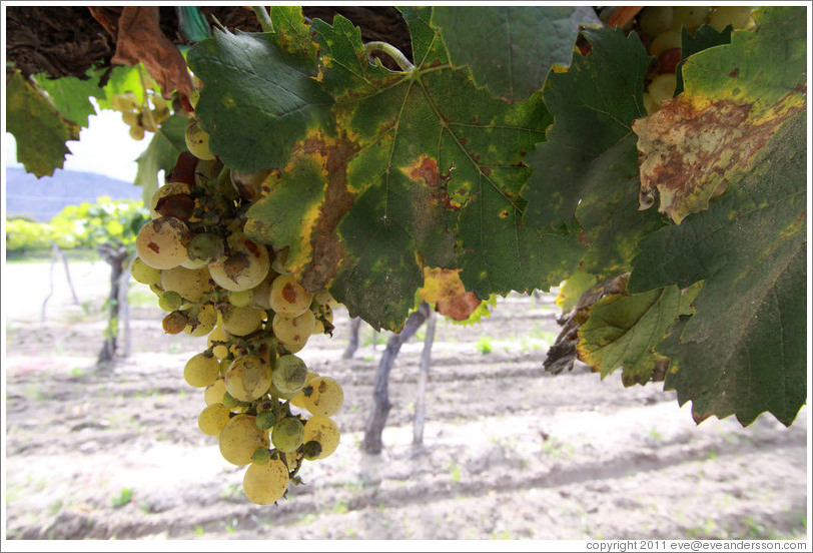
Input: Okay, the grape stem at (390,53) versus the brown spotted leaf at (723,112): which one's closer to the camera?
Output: Pretty sure it's the brown spotted leaf.
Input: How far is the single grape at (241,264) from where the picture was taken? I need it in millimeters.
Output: 192 millimeters or so.
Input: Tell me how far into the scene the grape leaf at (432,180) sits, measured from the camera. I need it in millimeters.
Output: Looks like 204 millimeters.
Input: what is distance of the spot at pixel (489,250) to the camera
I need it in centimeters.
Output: Maybe 21 centimeters.
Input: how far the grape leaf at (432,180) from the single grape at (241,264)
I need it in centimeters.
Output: About 7 centimeters, straight-line.
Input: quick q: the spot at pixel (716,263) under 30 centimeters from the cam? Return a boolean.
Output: true
